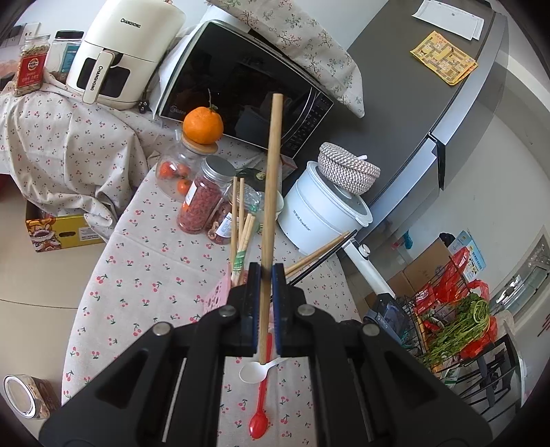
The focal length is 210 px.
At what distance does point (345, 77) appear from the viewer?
0.481 metres

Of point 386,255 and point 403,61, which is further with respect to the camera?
point 386,255

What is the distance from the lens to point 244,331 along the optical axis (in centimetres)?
6.9

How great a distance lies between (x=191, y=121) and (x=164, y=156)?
0.359ft

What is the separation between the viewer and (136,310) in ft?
0.753

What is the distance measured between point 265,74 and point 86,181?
52.3cm

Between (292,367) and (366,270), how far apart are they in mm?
312

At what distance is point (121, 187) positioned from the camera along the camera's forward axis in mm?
443

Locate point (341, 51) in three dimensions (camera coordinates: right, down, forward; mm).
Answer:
(203, -443, 415)

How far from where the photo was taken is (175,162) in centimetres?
39.7

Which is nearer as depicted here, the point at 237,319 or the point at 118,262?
the point at 237,319

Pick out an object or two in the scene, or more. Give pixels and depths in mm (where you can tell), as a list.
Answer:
- red plastic spoon (259, 416)
- long round wooden stick (270, 192): 132 mm
- black microwave oven (240, 86): 427 mm
- cherry-print tablecloth (154, 268): 292 mm
- white electric cooking pot (323, 213): 476 mm
- small white plastic spoon (256, 372): 255 mm

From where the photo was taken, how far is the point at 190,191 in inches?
13.45

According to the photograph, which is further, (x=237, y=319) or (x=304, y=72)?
(x=304, y=72)

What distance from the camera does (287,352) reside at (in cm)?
6.6

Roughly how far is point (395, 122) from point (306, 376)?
0.771 m

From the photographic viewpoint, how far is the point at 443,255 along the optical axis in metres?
0.823

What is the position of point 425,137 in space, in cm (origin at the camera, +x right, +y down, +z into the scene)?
(51.6, -25.4, 50.6)
